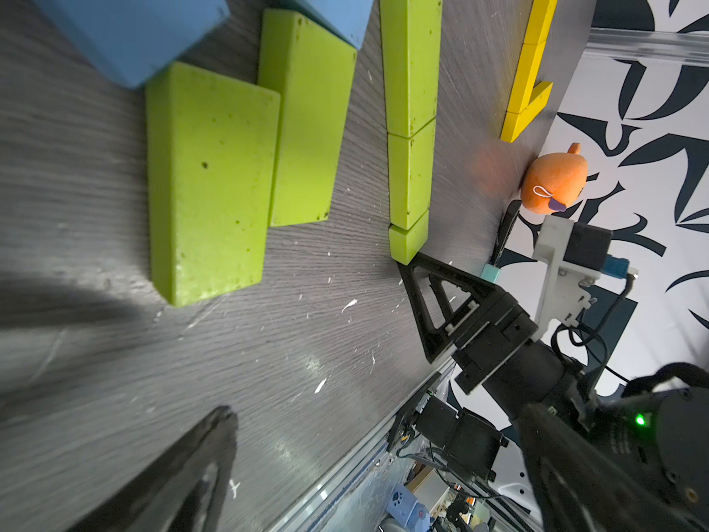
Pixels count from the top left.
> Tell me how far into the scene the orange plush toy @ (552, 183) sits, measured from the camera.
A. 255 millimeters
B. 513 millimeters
B
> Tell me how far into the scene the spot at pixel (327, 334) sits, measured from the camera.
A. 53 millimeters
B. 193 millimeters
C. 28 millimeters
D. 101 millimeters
B
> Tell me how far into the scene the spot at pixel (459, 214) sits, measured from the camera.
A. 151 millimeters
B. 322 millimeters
B
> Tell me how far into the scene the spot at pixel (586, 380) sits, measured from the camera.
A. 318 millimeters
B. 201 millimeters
B
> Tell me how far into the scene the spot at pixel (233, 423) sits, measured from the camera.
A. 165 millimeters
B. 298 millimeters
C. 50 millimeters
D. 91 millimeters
D
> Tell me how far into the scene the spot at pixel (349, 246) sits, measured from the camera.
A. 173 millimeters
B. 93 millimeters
A
